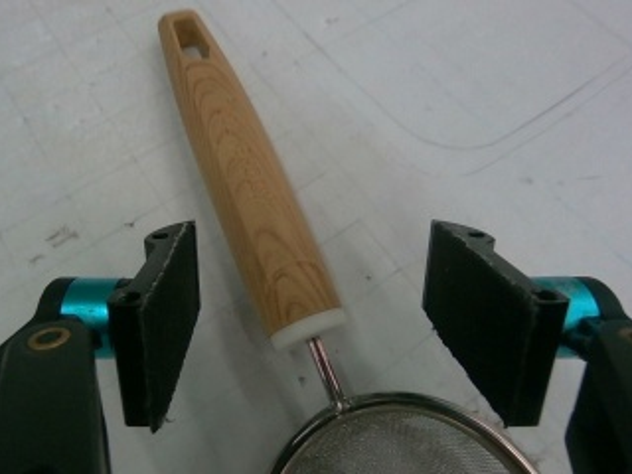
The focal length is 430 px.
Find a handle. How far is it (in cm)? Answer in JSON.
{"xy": [273, 243], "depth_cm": 10.4}
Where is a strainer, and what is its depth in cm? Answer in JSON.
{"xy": [390, 431], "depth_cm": 10.3}
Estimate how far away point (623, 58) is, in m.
0.16
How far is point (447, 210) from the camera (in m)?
0.14
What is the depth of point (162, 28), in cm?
14.9
